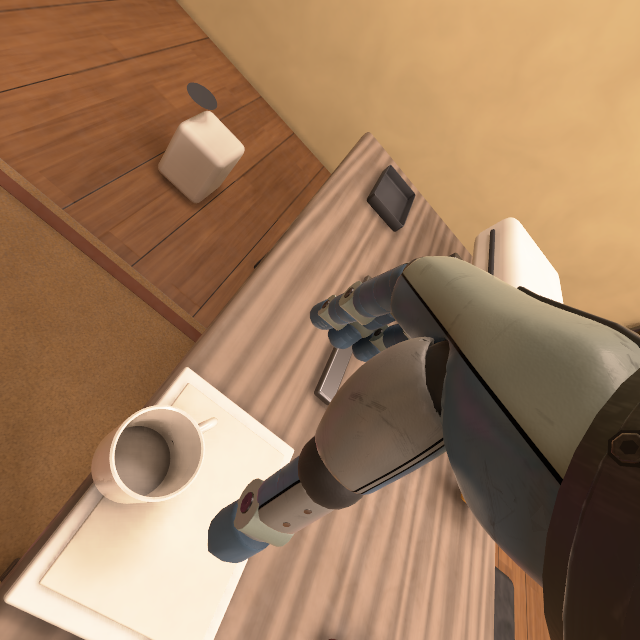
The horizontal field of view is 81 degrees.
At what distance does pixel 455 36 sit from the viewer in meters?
1.818

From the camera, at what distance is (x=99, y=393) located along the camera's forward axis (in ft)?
3.672

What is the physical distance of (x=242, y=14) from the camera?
2061 mm

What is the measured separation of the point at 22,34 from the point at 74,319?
1186 millimetres

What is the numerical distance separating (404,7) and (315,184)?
0.954m

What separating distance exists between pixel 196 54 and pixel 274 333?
2.132 metres

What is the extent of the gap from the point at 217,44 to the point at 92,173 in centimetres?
137.4

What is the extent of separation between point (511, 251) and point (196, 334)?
3.550 feet

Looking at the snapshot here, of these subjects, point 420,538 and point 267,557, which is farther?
point 420,538

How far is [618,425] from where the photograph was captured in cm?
4.3

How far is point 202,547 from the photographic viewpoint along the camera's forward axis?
438mm

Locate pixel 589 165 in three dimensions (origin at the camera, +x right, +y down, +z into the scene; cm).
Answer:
(142.9, -81.9, 197.9)

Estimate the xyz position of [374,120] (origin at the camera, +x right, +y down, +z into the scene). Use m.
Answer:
(0.320, -1.171, 2.190)

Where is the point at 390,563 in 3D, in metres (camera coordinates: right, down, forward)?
(0.119, 0.412, 0.631)

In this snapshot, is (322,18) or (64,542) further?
(322,18)

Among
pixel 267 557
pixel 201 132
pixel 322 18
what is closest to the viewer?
pixel 267 557

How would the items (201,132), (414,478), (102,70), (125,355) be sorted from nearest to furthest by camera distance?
1. (414,478)
2. (125,355)
3. (201,132)
4. (102,70)

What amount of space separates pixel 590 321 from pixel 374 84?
240.5 centimetres

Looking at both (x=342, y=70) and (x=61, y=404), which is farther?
(x=342, y=70)

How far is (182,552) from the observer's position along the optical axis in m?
0.423

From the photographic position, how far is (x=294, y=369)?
2.157ft

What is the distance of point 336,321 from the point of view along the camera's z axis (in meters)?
0.165

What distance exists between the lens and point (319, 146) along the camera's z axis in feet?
7.880
